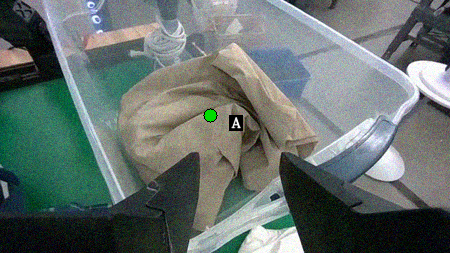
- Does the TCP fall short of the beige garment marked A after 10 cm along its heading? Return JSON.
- {"answer": true}
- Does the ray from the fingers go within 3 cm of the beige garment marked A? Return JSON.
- {"answer": false}
